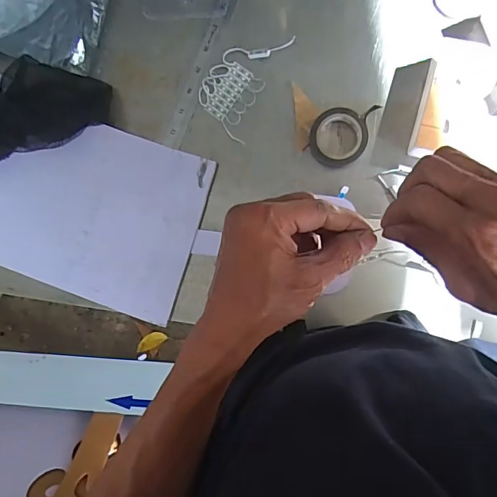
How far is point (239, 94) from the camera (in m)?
0.486
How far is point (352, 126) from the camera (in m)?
0.461
